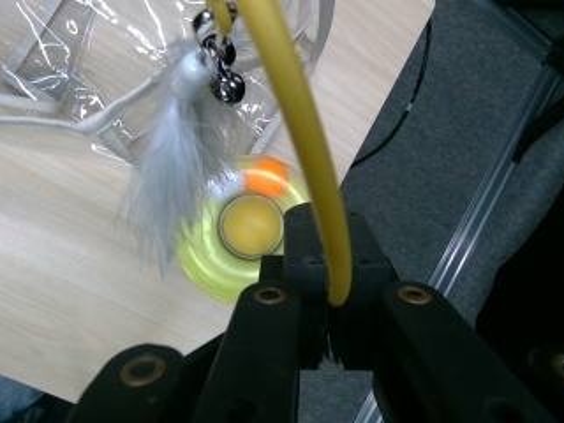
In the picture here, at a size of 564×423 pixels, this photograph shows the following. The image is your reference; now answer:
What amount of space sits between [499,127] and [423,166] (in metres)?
0.303

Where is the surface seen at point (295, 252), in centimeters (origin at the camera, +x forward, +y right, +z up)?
(8.8, 0.3, -1.0)

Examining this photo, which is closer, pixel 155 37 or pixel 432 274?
pixel 155 37

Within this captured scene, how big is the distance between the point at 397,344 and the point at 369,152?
113.3cm

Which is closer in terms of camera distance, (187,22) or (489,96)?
(187,22)

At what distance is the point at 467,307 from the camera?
1241 millimetres

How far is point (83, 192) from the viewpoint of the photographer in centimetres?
38.3

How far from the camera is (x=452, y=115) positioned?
1.205m

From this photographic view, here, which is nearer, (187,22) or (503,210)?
(187,22)

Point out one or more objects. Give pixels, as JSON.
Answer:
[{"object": "white feather", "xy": [171, 171]}, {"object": "metal bell clasp", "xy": [222, 66]}, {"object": "yellow wand", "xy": [302, 133]}, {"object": "small orange ball", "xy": [272, 177]}, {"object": "clear plastic bag", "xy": [46, 80]}]

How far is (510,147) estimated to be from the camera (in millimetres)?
1250

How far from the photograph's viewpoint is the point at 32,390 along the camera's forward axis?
42.5cm

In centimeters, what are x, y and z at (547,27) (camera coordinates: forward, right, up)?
(126.1, 88.8, 61.7)

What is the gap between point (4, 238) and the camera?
369 millimetres

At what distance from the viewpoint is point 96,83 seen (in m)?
0.382

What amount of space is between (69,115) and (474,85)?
4.002 ft

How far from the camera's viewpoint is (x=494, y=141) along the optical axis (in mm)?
1238

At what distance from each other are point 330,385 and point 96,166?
1020mm
